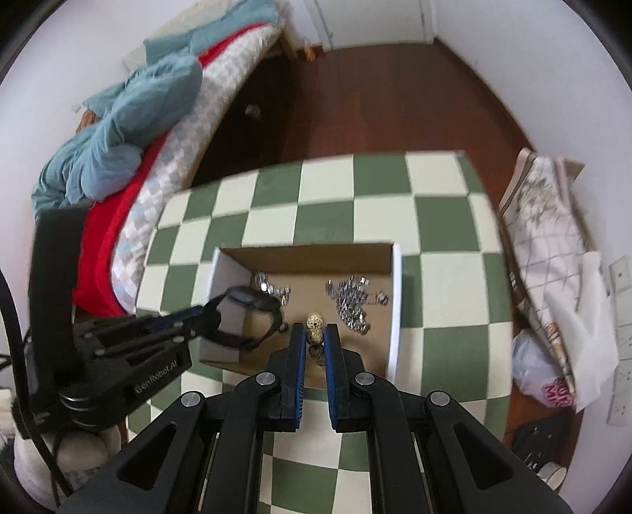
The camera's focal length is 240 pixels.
Next, the distance between point (481,150) and point (480,163). Report lengths in inches.
Answer: 3.6 inches
Next, the distance between point (259,68) and point (462,249). Report lengths in inches.
Answer: 90.8 inches
Next, the distance between point (354,130) and point (444,323). Report lengths in inches.
Answer: 39.2 inches
Please report the distance between the lens and point (480,163). Report lengths in inches.
Answer: 28.8 inches
Who's farther from the camera here, point (481,150) or point (354,130)?
Answer: Point (354,130)
Say the depth of point (462,249). Report lengths in inches.
Answer: 9.3 inches
